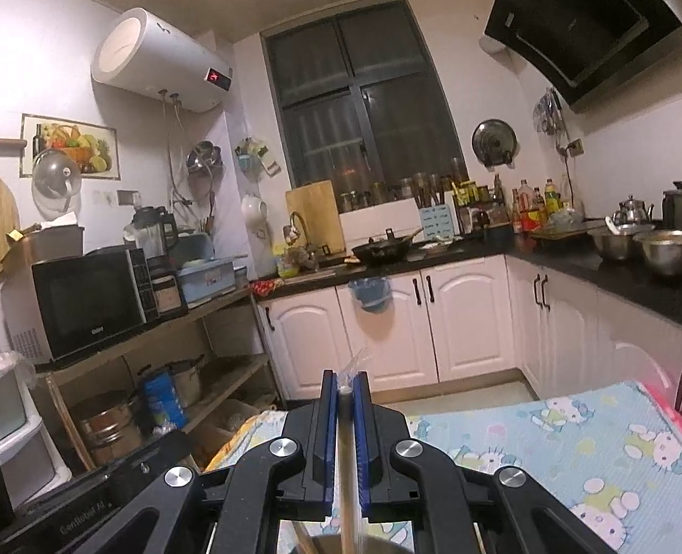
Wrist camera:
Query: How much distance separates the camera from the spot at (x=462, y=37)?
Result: approx. 1.75 m
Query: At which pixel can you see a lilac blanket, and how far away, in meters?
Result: There isn't a lilac blanket in this view.
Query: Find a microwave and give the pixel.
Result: (x=91, y=301)
